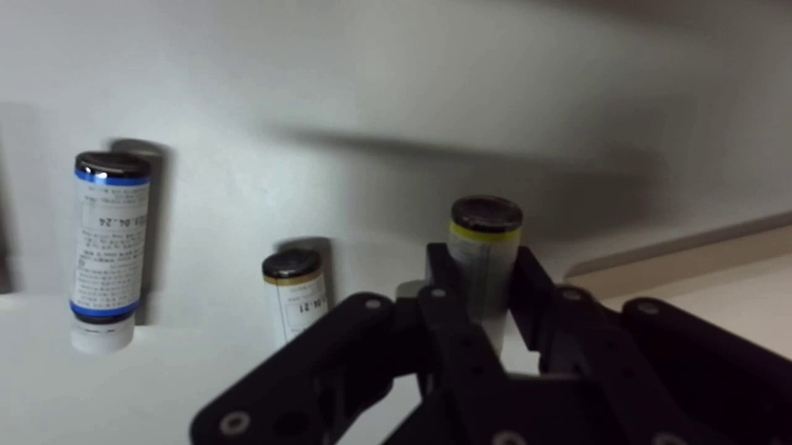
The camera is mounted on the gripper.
Input: Along whichever side is longest, how long is the blue-banded vial at pixel column 114, row 173 in cm? Use a full sentence.
Output: The span of the blue-banded vial at pixel column 114, row 173 along its longest direction is 8.1 centimetres.
